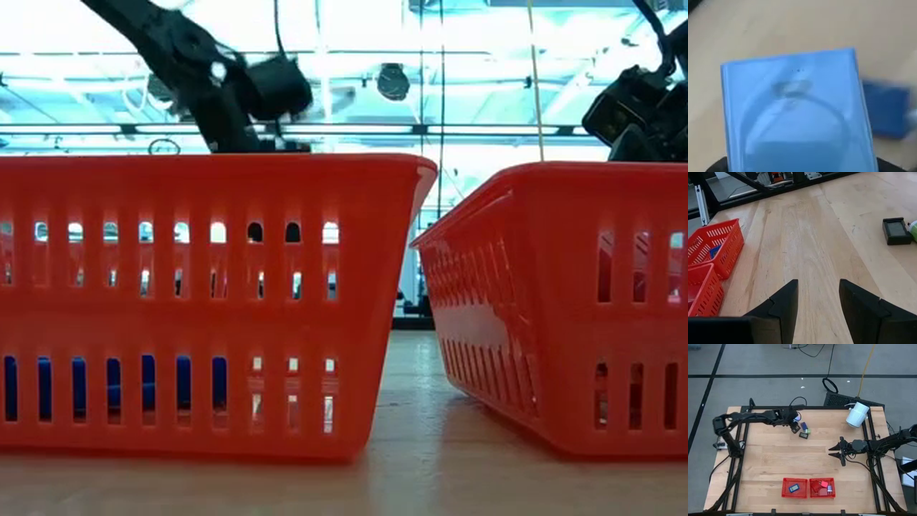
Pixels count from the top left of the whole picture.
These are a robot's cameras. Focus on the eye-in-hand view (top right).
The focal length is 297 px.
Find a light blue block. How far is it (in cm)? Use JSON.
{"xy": [794, 141], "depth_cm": 8.7}
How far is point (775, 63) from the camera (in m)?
0.10
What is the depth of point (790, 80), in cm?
9.3
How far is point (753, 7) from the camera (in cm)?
22.9
